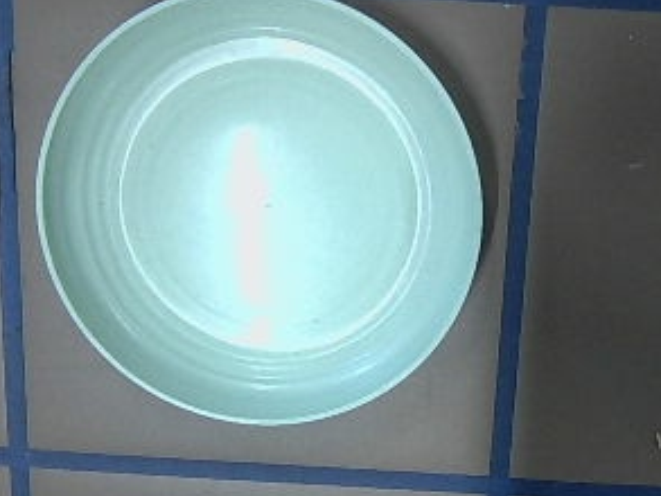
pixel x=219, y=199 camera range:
19.5 inches
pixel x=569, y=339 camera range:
19.2 inches
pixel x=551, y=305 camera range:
19.1 inches
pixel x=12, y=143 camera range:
20.0 inches
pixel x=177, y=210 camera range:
19.6 inches
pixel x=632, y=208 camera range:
18.7 inches
